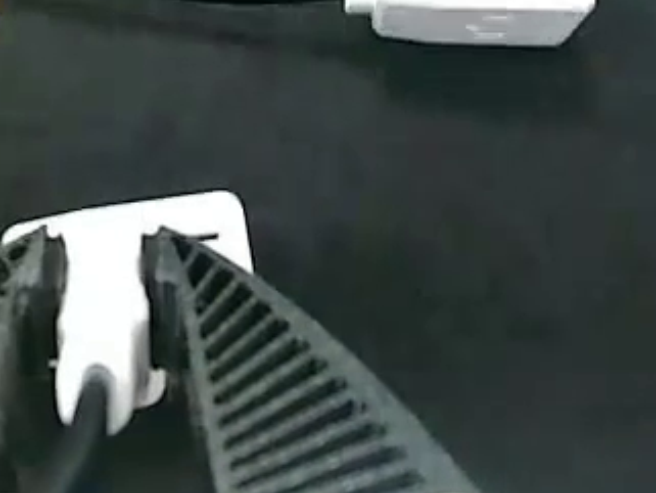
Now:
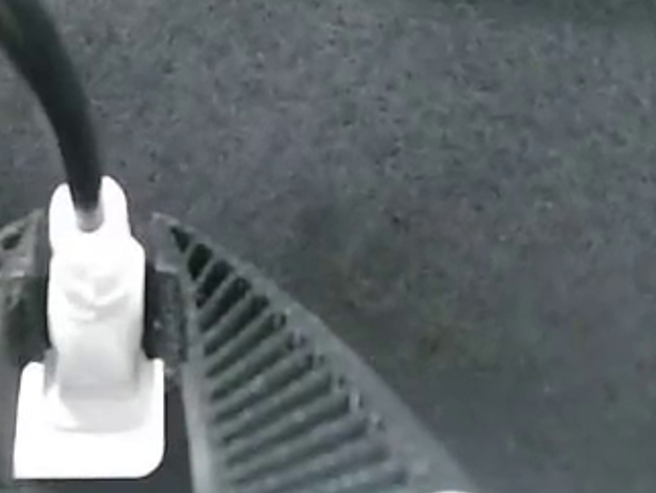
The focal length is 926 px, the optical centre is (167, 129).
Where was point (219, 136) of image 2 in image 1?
[254, 194]
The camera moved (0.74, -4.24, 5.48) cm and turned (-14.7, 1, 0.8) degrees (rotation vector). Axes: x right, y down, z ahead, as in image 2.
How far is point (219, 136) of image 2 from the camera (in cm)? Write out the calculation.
In image 1: (254, 194)
Lens distortion: small
With the camera's turn undone = (254, 194) rotated by (14.7, -1, -0.8) degrees = (238, -47)
Disparity in y = -47 - 136 = -183 px
Pixels from centre = -47 - 129 = -176 px
Depth = (focal length · move down - pixels from centre · move ahead) / disparity = (926 · (-4.24) - (-176) · 5.48) / (-183) = (-3926.24 - (-964.48)) / (-183) = -2961.76 / (-183) = 16.2 cm
